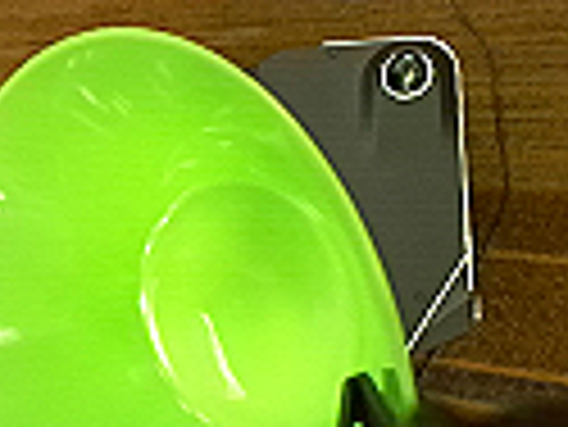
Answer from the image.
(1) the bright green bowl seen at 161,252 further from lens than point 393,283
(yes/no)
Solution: no
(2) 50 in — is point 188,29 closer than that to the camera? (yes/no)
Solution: yes
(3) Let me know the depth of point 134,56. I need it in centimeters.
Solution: around 13.4 cm
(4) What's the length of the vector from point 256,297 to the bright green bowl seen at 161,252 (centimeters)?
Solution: around 5.0 cm
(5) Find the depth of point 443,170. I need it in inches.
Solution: around 16.6 in
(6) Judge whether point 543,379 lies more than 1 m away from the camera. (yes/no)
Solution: no
